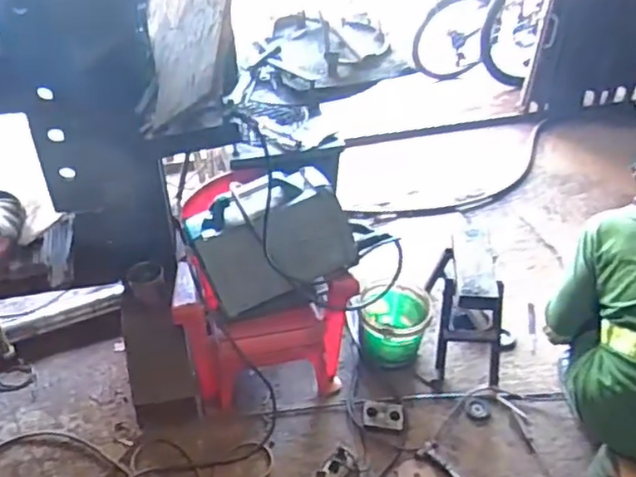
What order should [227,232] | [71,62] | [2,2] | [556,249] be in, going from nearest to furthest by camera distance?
[2,2] < [71,62] < [227,232] < [556,249]

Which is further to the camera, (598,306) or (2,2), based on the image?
(598,306)

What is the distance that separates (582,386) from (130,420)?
1.082 metres

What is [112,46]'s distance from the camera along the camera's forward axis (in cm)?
133.1

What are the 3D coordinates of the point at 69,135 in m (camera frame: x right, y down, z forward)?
(-0.539, -0.223, 1.379)

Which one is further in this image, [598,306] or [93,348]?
[93,348]

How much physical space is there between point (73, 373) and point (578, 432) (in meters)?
1.320

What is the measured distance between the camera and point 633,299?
1.321 metres

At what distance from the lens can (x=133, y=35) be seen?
133.7cm

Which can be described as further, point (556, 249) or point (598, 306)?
point (556, 249)

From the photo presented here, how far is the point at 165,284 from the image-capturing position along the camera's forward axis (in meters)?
1.616

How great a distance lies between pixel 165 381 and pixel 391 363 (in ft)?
1.948

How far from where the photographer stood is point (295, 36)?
1522 mm

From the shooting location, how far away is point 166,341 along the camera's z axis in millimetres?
1624

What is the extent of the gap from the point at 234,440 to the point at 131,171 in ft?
2.317

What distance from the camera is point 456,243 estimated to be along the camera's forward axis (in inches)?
70.64

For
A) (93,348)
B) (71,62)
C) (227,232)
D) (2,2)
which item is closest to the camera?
(2,2)

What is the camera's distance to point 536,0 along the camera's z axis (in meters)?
2.561

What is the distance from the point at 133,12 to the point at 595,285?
3.700ft

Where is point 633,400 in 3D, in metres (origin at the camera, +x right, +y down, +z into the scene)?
(0.627, 0.324, 1.336)

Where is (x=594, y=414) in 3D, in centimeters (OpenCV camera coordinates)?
(58.1, 37.1, 140.7)

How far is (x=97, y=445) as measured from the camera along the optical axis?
62.73 inches

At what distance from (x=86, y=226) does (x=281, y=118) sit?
59.1 centimetres
